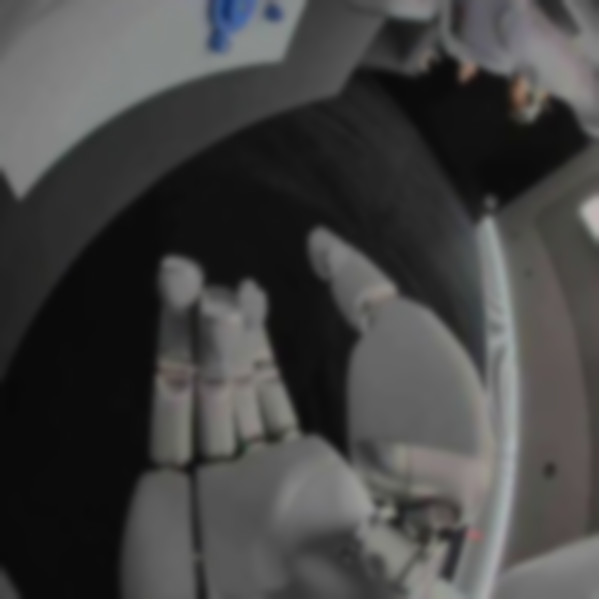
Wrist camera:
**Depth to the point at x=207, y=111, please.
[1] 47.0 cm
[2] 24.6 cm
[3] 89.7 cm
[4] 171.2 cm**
2

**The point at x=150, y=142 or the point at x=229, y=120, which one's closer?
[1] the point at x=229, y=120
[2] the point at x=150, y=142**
2

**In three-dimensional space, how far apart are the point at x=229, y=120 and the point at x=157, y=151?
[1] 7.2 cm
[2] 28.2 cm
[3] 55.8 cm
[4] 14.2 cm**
4

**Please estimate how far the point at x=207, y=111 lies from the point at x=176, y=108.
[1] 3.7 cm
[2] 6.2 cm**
2

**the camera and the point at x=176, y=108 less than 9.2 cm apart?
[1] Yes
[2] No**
2

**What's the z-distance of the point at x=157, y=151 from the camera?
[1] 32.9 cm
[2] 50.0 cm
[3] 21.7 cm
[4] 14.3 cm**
3

